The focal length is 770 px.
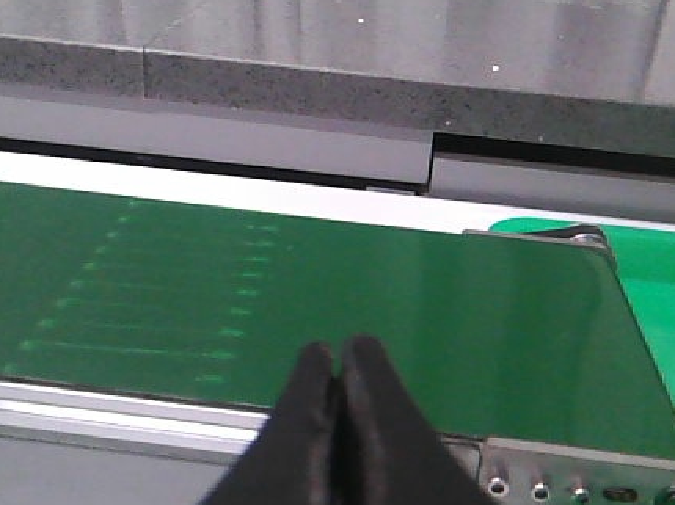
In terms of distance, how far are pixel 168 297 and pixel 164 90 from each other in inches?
10.92

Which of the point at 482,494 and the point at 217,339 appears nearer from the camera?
the point at 482,494

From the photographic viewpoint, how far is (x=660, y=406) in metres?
0.297

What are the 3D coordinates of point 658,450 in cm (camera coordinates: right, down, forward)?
(11.1, 6.8, 27.6)

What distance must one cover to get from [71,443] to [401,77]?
0.353m

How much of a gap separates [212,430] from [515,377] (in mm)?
117

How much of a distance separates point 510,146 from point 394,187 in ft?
0.311

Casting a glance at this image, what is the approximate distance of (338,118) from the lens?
0.569 m

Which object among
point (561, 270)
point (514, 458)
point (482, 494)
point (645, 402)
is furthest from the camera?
point (561, 270)

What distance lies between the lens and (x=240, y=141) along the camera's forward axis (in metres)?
0.596

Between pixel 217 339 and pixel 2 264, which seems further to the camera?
pixel 2 264

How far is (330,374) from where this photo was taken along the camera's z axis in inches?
3.98

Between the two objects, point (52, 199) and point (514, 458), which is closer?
point (514, 458)

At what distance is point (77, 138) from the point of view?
1.993ft

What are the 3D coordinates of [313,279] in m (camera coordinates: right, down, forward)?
(-0.011, 0.013, 0.357)

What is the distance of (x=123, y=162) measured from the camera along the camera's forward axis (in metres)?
0.617

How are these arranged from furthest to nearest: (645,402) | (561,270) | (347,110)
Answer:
(347,110), (561,270), (645,402)

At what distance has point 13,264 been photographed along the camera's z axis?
0.349 m

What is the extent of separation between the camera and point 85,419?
0.283 meters

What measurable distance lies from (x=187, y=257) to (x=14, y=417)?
107 millimetres

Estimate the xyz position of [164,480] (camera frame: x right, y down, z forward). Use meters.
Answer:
(-0.073, 0.096, 0.337)

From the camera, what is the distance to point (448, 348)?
0.319 m

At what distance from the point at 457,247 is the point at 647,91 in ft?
0.860
